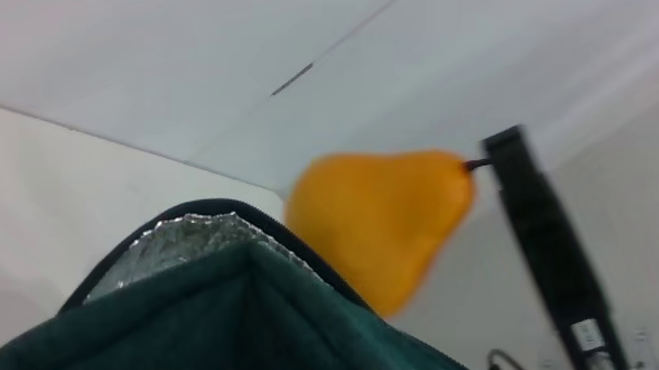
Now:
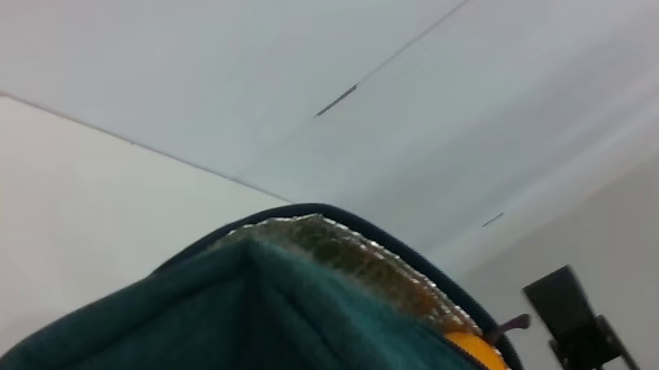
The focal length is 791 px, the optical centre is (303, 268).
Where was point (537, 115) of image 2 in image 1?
[503, 88]
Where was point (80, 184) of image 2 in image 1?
[9, 179]
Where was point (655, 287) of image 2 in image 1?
[622, 256]
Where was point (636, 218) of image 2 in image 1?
[603, 187]
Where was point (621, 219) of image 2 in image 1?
[589, 188]
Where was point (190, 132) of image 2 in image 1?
[135, 116]
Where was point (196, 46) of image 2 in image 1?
[133, 27]
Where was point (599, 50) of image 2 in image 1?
[566, 21]
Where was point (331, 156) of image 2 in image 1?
[289, 136]
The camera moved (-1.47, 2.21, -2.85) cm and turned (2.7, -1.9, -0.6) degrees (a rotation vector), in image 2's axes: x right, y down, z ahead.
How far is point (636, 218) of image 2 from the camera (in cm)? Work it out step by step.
Same point in image 1: (603, 187)
Lens distortion: small
Corrected for the turn = (603, 187) rotated by (-2.7, 1.9, 0.6) degrees = (633, 227)
Shift in y = 227 - 218 = 9 px, too small to triangulate
Depth: about 166.1 cm
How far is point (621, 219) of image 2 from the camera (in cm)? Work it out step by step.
Same point in image 1: (589, 188)
Lens distortion: small
Corrected for the turn = (589, 188) rotated by (-2.7, 1.9, 0.6) degrees = (619, 228)
Shift in y = 228 - 219 = 9 px, too small to triangulate
Depth: about 166.9 cm
